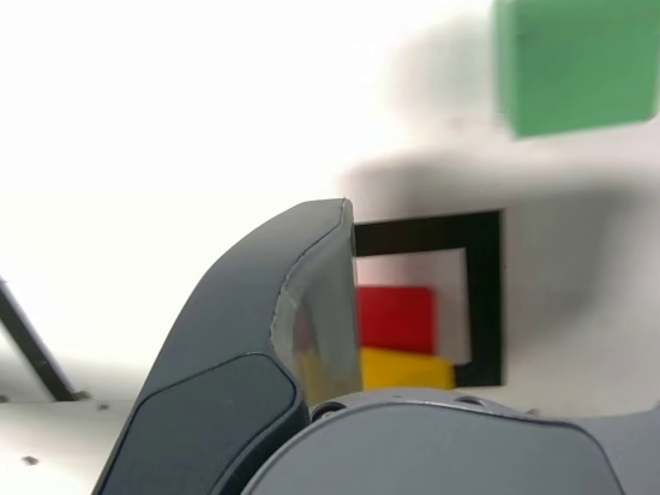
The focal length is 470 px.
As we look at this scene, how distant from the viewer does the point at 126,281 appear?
250 mm

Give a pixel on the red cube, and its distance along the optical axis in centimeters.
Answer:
(396,317), 20.5 centimeters

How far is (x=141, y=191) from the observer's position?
22.1 cm

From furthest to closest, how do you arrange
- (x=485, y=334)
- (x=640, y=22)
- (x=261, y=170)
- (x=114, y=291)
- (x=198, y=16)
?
(x=114, y=291)
(x=485, y=334)
(x=261, y=170)
(x=198, y=16)
(x=640, y=22)

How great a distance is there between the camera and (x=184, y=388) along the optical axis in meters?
0.072

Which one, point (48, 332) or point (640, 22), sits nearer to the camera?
point (640, 22)

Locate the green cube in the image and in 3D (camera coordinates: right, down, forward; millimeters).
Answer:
[582,48], at (69, -54, 125)

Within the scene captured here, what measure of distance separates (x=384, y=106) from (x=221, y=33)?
0.223 feet

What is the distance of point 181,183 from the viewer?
0.215 metres

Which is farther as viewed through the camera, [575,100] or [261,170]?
[261,170]

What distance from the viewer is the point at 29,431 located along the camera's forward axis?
0.337 m

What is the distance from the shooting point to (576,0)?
119 millimetres

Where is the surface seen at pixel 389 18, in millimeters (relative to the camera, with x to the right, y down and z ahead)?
(21, -82, 166)

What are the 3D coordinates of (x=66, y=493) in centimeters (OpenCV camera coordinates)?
(-20.7, 19.3, 37.3)

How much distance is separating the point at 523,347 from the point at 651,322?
0.058 meters

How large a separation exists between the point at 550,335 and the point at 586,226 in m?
0.061

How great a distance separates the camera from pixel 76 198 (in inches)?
9.00

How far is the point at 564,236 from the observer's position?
198mm

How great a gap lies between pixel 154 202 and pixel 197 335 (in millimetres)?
158
